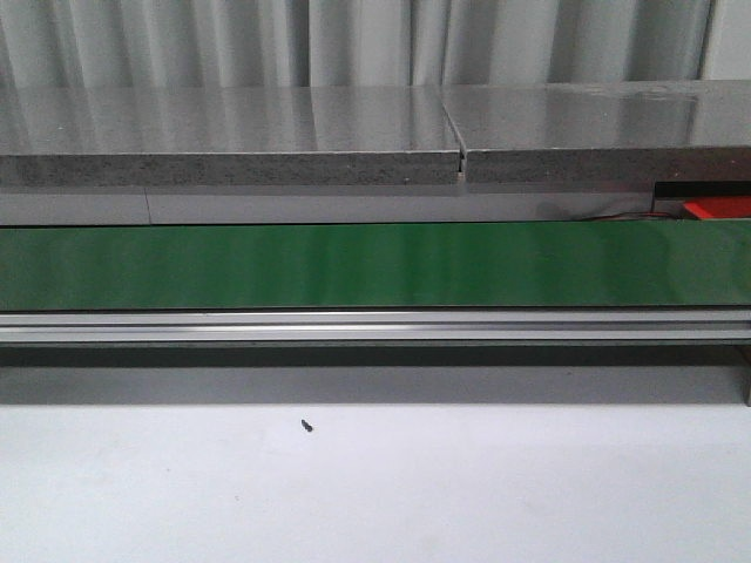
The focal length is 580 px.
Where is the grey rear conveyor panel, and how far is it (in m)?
(232, 204), 0.689 m
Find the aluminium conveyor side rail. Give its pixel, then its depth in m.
(661, 323), 0.362 m
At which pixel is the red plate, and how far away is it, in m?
(717, 207), 0.657 m
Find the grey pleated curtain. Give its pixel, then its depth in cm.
(45, 43), 127.3 cm
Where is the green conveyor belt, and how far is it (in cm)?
(649, 263), 40.6 cm
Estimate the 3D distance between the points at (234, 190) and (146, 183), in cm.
10.2
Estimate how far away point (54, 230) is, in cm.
49.2
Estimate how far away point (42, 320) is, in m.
0.373
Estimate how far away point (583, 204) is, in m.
0.675
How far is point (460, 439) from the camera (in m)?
0.350
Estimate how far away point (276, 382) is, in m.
0.404
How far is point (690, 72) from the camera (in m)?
1.203
